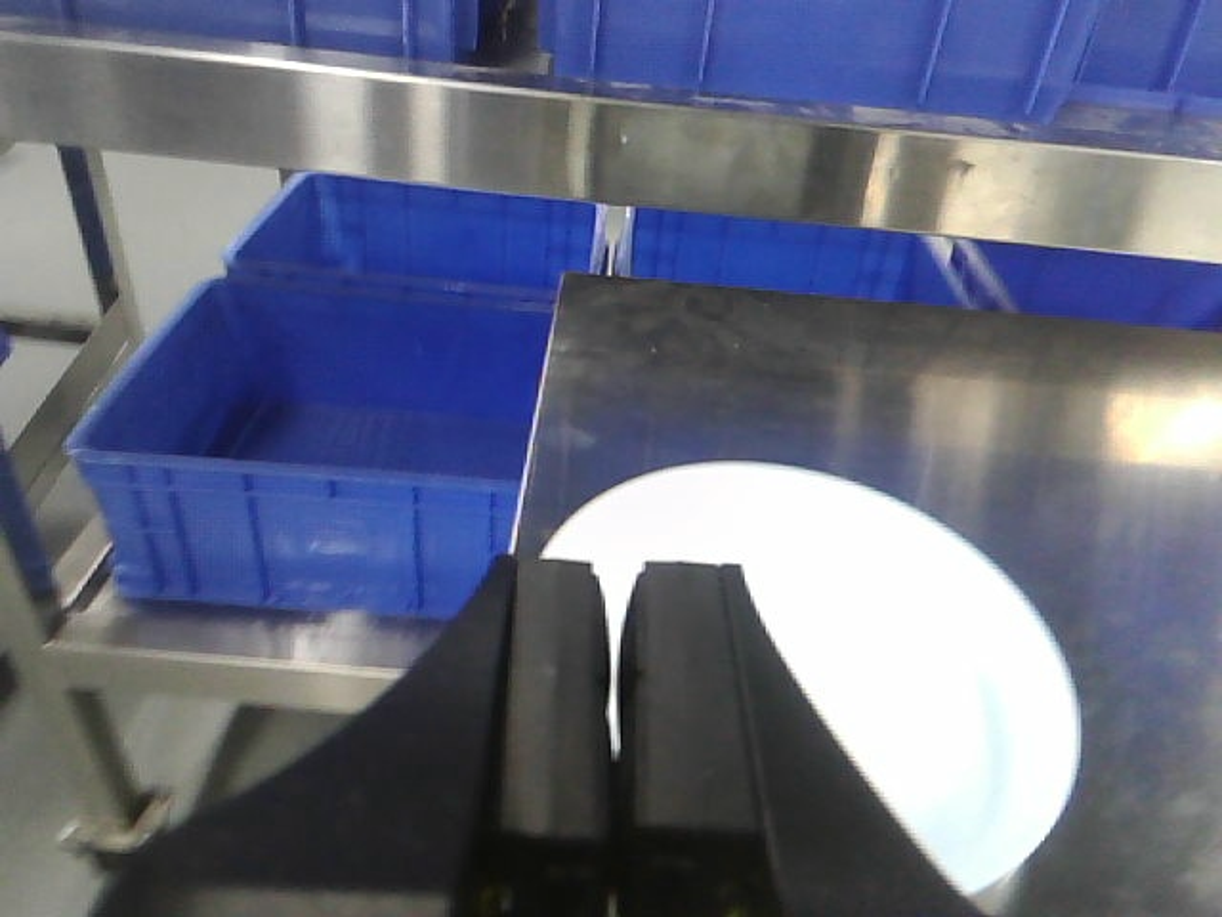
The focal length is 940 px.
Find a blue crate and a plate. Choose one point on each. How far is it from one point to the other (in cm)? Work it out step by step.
Blue crate: at (302, 447), depth ≈ 109.6 cm
Plate: at (927, 660), depth ≈ 34.1 cm
Difference in the image plane ≈ 45.2 cm
Depth difference = 109.6 - 34.1 = 75.5 cm
Total distance = √(difference in the image plane² + depth difference²) = √(45.2² + 75.5²) = 88.0 cm
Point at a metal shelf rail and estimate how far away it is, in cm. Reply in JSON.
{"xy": [1100, 180], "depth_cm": 52.5}
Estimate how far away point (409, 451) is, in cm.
110.0
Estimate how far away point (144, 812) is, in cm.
106.0
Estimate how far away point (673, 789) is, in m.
0.077
